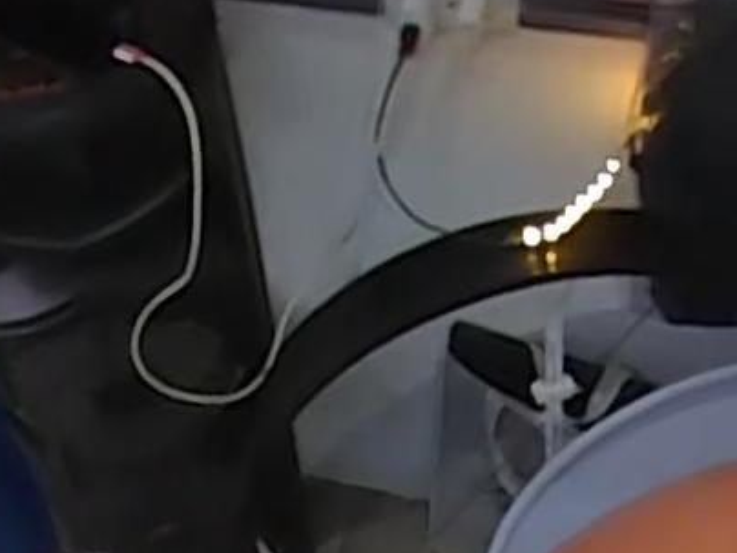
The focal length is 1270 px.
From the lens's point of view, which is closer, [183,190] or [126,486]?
[183,190]

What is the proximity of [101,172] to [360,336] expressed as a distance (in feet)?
0.921

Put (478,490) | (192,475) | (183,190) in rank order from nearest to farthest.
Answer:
(183,190)
(192,475)
(478,490)

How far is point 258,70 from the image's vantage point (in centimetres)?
115.4

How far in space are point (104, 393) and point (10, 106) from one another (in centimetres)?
29.2

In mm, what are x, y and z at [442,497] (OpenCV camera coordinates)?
(84, 251, 1441)

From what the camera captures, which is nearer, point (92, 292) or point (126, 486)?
point (92, 292)

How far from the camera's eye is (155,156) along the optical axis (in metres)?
0.915

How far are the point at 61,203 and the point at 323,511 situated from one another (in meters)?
0.821

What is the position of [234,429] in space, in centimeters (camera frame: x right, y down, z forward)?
(-12.1, 13.8, 114.1)

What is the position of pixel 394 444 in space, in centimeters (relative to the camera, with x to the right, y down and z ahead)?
(3.2, 20.5, 155.0)

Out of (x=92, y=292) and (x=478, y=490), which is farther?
(x=478, y=490)

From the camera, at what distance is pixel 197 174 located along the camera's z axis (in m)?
0.915

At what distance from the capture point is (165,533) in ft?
4.134

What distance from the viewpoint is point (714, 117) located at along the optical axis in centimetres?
100.8

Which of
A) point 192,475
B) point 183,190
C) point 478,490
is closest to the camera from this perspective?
point 183,190

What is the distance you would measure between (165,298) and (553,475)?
16.65 inches

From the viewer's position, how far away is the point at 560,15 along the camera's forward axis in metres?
1.033

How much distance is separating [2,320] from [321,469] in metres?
0.679

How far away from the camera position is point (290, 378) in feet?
3.625

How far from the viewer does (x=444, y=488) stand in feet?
4.707

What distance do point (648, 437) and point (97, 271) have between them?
1.729 ft

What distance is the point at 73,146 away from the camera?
908 millimetres
